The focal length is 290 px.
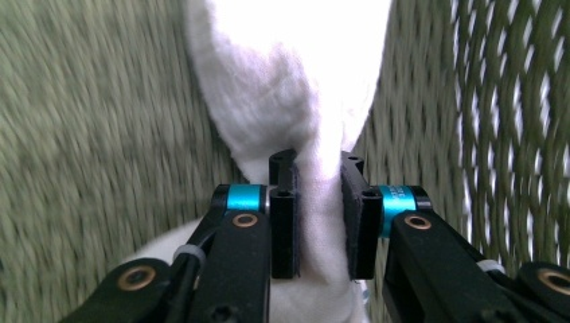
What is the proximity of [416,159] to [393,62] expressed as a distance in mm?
51

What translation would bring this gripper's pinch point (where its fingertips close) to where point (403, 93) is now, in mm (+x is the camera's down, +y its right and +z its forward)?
(-43, 52, 36)

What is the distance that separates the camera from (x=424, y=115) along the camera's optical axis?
151 millimetres

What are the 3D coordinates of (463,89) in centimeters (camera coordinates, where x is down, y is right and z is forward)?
(-3.8, 9.4, 15.3)

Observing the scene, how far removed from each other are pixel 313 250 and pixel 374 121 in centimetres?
8.5

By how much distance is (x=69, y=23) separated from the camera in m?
0.119

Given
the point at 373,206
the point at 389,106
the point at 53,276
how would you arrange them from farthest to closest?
1. the point at 389,106
2. the point at 53,276
3. the point at 373,206

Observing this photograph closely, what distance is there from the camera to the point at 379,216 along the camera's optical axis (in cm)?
7.6

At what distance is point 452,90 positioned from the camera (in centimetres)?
15.3

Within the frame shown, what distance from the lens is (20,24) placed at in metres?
0.115

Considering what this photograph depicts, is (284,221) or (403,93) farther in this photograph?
(403,93)

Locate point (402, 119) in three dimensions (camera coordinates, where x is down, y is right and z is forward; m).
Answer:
(-0.022, 0.060, 0.150)

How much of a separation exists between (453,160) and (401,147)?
1.17 inches

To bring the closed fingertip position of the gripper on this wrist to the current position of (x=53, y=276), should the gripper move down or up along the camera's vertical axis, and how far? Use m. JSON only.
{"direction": "down", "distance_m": 0.039}

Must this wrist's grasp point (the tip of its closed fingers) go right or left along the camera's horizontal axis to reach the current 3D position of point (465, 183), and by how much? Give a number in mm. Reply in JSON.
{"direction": "right", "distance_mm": 86}

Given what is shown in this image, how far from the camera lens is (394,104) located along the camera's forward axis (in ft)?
0.489

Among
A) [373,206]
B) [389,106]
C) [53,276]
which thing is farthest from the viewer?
[389,106]

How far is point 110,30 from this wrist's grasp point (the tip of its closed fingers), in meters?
0.104

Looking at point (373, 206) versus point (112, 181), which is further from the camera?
point (112, 181)

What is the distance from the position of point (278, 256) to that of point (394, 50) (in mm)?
123

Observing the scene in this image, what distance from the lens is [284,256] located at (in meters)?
0.079

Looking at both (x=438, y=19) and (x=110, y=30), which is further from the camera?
(x=438, y=19)

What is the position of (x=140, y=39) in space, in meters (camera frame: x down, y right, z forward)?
(-0.053, -0.062, 0.125)

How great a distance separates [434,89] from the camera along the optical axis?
0.502 ft

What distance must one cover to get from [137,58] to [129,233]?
0.245 ft

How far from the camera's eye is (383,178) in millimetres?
149

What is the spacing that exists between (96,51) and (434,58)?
162 millimetres
